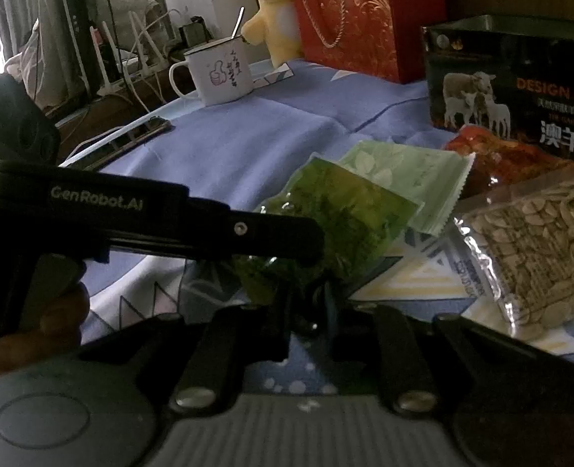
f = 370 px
(1) Can you tell how far pixel (372, 285) is from the camera (inches)? Number only.
Solution: 6.7
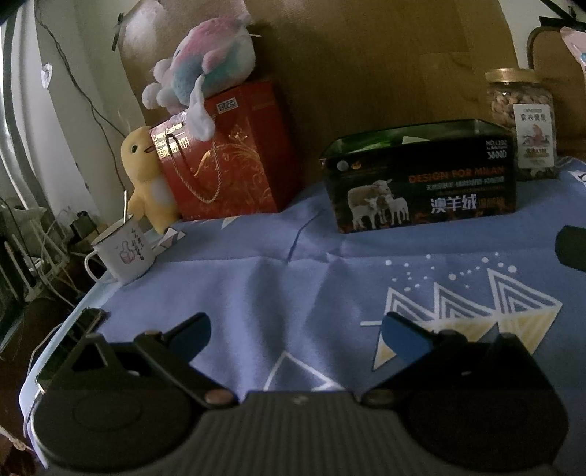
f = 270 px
(2) Can you tell how far pixel (197, 466) is from the camera (inches)? Number only.
Solution: 1.4
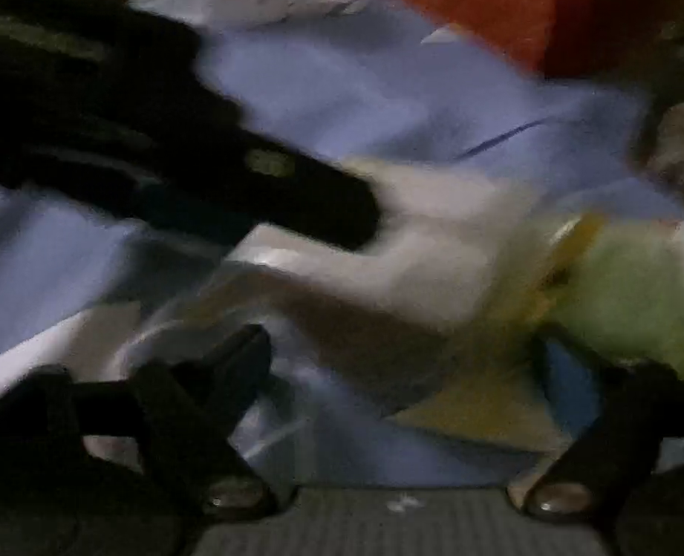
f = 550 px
(3) Can you tell how far pixel (601, 321) is from the camera (inches)? Number only.
Solution: 6.0
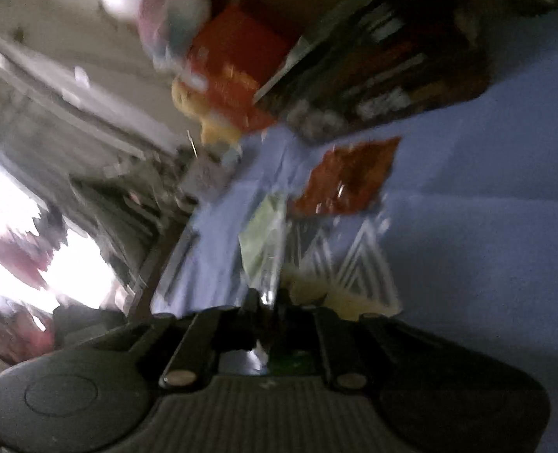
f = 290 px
(4) Can you tell how far pixel (357, 84) is from the camera (inches)? Number only.
Solution: 6.9
